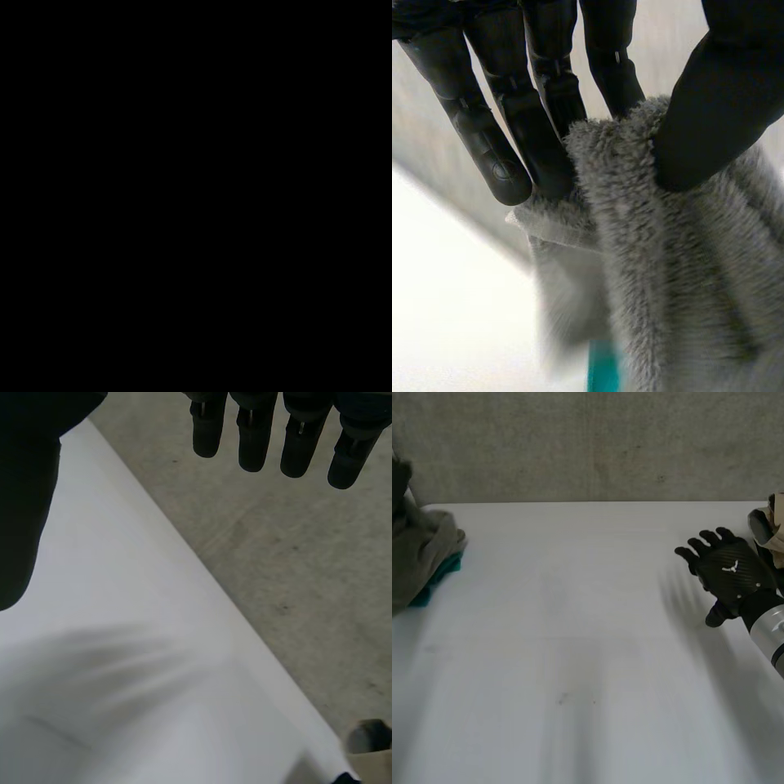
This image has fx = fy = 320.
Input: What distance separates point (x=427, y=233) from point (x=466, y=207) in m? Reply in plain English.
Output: In the real scene, point (x=427, y=233) and point (x=466, y=207) are separated by 0.071 m, point to point.
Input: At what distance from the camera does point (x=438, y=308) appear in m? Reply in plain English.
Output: The distance between the camera and point (x=438, y=308) comes out to 0.542 m.
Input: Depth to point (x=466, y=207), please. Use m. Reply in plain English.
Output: From the viewpoint of this photo, point (x=466, y=207) is 0.532 m away.
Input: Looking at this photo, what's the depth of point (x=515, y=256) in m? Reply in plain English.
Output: The range from the camera to point (x=515, y=256) is 0.532 m.
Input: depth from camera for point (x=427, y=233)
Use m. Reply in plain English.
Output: The z-distance from the camera to point (x=427, y=233) is 0.508 m.
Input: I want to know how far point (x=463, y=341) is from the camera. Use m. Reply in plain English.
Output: The z-distance from the camera to point (x=463, y=341) is 0.548 m.
